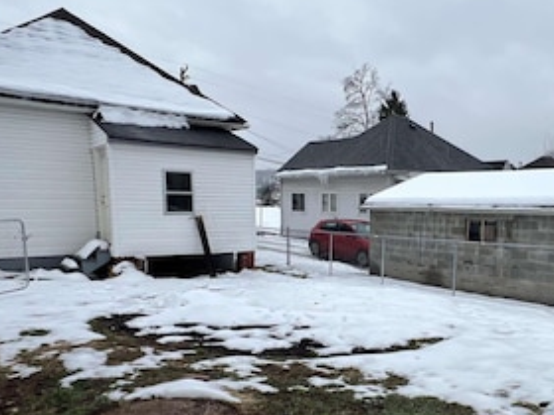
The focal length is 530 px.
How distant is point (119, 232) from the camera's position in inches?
483

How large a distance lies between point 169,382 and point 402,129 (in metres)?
21.0

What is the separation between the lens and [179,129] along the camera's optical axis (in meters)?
13.4

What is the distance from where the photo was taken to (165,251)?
12.7 meters

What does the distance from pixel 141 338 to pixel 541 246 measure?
7729 millimetres

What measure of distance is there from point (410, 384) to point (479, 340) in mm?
2001

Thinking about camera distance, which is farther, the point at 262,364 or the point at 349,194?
the point at 349,194

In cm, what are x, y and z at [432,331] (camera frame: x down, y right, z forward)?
(168, 212, 685)

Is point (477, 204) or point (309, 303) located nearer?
point (309, 303)

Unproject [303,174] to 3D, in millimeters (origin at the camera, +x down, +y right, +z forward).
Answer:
(-1386, 1411, 24877)

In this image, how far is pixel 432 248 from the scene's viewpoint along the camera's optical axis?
12.4 metres

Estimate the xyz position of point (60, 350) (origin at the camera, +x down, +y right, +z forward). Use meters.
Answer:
(1.56, -2.24, 5.99)

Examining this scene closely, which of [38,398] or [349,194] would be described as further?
[349,194]

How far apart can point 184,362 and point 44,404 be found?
1.46 meters

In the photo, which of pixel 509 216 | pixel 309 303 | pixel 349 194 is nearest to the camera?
pixel 309 303

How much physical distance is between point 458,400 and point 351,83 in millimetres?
37278

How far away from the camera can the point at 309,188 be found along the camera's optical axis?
25.5 metres

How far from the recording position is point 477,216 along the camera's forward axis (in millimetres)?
11579

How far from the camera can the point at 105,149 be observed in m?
12.1

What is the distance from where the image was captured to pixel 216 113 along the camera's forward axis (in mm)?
14093

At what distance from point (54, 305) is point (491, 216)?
8.59m

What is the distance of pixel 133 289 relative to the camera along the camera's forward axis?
10.5 metres

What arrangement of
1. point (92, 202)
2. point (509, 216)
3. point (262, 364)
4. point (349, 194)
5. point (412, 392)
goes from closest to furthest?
1. point (412, 392)
2. point (262, 364)
3. point (509, 216)
4. point (92, 202)
5. point (349, 194)
